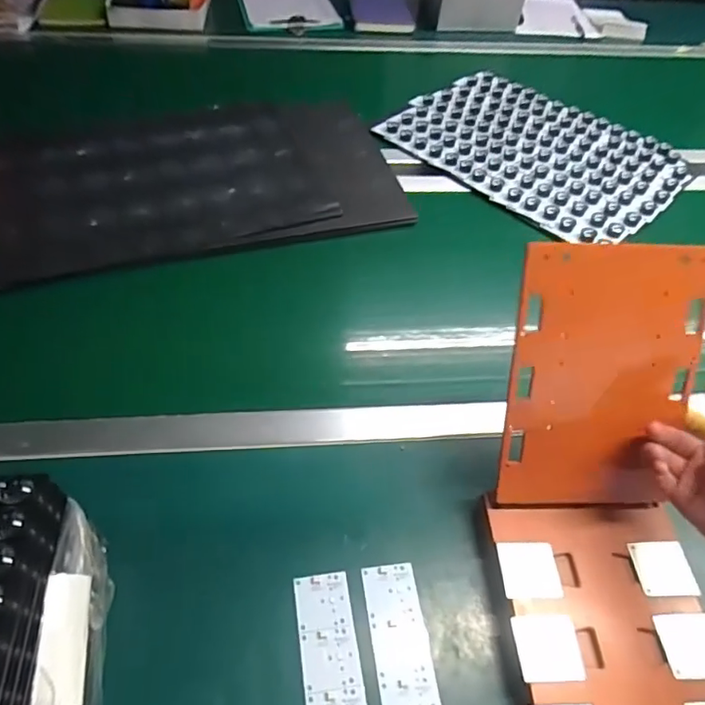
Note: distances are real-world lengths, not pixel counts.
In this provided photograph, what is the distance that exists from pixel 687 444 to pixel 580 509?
0.107 meters

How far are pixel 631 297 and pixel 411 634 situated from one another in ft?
1.097

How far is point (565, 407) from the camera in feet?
1.500

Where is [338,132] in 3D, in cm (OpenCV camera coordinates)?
(-2.4, -37.6, 89.8)

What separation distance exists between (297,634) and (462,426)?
0.277m

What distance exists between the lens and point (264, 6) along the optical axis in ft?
3.984

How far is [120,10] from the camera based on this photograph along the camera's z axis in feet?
3.608

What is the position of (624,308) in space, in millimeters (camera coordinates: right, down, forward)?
(221, -36, 434)

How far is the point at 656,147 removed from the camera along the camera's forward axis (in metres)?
0.924

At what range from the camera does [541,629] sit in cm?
42.9

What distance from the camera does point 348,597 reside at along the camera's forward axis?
1.523 ft

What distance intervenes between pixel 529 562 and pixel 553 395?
0.146m

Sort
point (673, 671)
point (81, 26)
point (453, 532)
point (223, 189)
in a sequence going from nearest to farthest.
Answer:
point (673, 671) → point (453, 532) → point (223, 189) → point (81, 26)

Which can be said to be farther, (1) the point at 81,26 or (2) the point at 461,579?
(1) the point at 81,26

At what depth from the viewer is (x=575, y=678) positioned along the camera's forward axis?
407 millimetres

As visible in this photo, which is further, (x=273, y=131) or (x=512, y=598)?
(x=273, y=131)

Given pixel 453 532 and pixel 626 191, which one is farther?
pixel 626 191

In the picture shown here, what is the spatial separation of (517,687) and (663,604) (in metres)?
0.146

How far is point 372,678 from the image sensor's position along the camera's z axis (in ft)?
1.399

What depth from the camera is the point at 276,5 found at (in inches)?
48.09

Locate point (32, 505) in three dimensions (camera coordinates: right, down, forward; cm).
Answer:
(-21.7, 10.4, 35.0)

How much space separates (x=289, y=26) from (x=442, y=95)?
16.30 inches

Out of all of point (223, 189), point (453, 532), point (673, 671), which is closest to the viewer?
point (673, 671)
